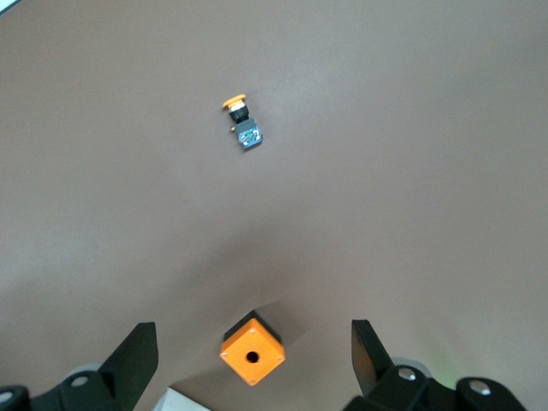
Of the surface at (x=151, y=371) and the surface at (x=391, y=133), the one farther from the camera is the surface at (x=391, y=133).
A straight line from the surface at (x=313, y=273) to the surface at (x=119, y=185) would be 14.0 inches long.
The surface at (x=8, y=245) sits 21.4 inches from the camera.
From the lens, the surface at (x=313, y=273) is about 22.7 inches away.
